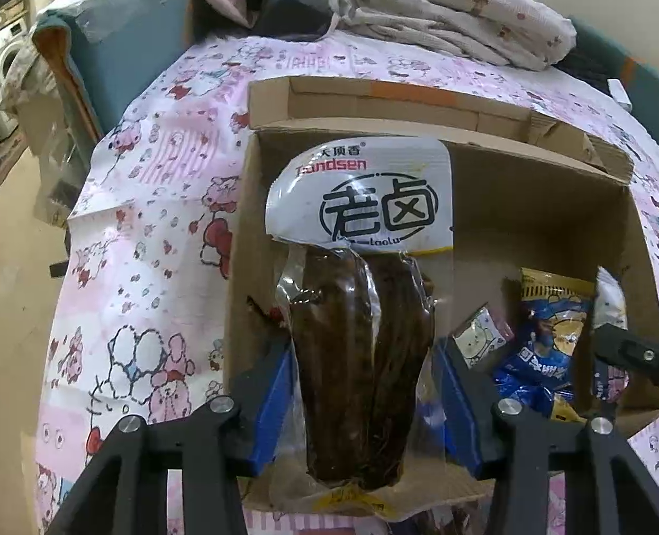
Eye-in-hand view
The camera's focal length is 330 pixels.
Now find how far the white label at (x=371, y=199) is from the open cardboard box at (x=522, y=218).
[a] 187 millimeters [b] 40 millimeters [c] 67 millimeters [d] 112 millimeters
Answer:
a
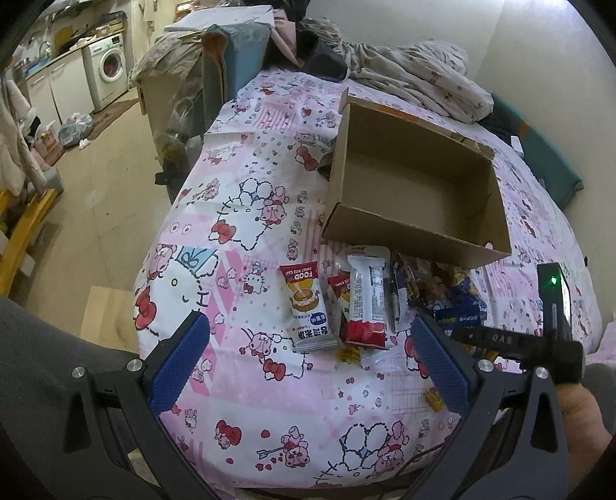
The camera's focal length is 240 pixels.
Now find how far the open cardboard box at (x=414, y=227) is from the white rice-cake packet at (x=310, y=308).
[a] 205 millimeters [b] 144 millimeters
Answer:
b
